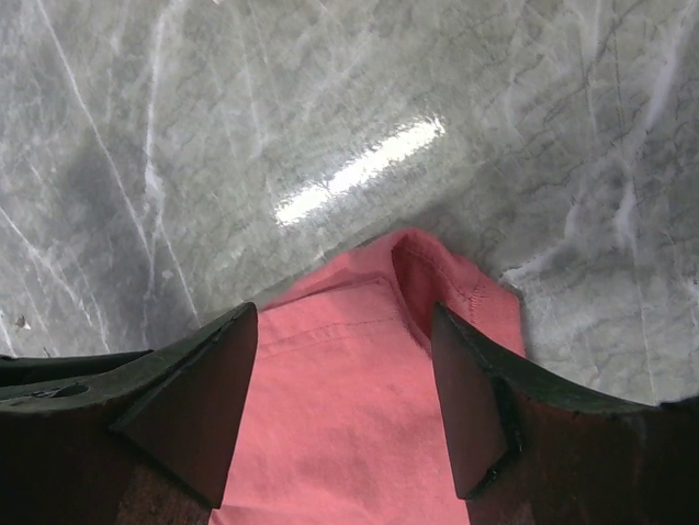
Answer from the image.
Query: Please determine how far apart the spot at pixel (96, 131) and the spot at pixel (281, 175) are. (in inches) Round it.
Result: 5 inches
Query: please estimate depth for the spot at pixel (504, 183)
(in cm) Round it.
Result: 15 centimeters
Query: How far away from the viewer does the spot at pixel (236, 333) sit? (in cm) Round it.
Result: 12 centimeters
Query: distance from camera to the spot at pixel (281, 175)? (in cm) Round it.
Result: 19 centimeters
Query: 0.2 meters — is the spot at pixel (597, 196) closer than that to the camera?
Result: Yes
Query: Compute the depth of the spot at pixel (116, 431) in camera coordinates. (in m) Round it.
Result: 0.06 meters
